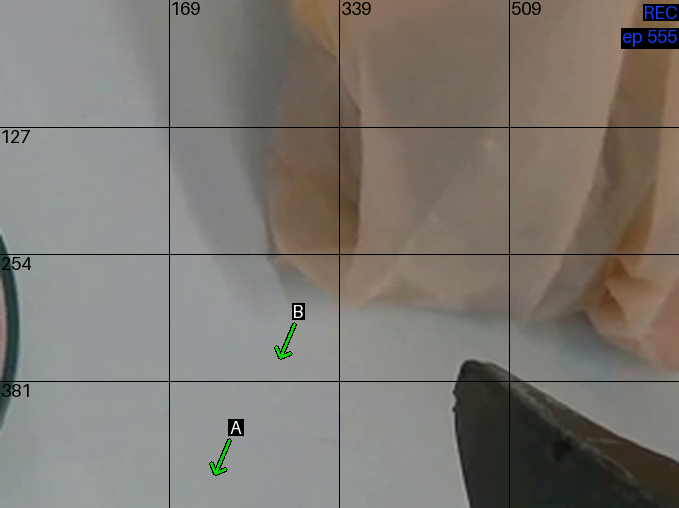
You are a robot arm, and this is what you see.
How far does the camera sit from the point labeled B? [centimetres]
41.4 centimetres
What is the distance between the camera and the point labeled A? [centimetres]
38.5 centimetres
